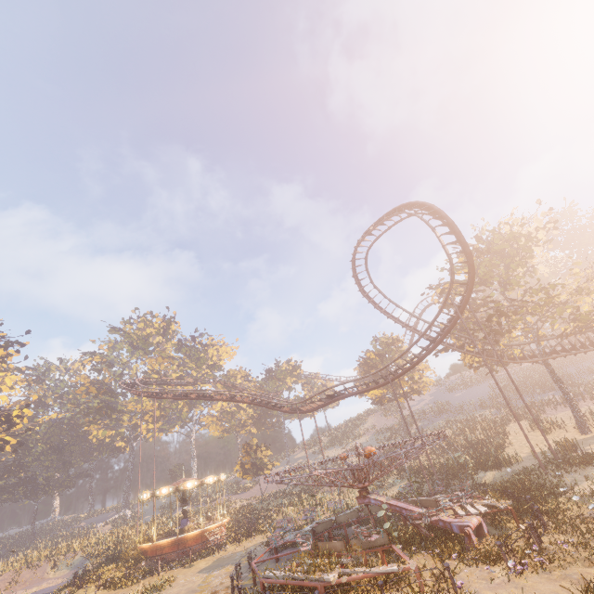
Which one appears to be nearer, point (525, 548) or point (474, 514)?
point (525, 548)

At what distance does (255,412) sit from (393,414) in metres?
28.1

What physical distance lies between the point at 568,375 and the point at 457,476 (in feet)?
116

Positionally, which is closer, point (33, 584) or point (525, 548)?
point (525, 548)

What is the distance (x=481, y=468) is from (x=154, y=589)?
2280 centimetres

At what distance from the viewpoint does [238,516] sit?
3403cm

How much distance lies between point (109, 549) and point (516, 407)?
1908 inches

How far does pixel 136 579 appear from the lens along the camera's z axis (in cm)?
1922

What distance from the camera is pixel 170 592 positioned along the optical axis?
51.2 ft

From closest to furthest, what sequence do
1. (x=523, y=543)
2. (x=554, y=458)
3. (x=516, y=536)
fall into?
(x=523, y=543) < (x=516, y=536) < (x=554, y=458)

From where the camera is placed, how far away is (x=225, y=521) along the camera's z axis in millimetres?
27375

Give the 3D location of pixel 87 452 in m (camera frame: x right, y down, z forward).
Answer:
(-46.29, 34.38, 65.69)

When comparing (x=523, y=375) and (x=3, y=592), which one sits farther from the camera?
(x=523, y=375)

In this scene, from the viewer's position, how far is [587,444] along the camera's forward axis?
896 inches

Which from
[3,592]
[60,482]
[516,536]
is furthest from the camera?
[60,482]

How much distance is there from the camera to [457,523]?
12.0m

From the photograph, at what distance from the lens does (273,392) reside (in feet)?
200

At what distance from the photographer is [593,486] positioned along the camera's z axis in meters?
13.3

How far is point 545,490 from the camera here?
14.5m

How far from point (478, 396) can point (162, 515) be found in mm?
55988

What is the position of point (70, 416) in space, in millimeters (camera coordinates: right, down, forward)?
(-46488, 24433, 60844)

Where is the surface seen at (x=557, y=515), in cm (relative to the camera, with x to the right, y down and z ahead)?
(1056, 887, 1205)

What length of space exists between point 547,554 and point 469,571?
7.79 ft
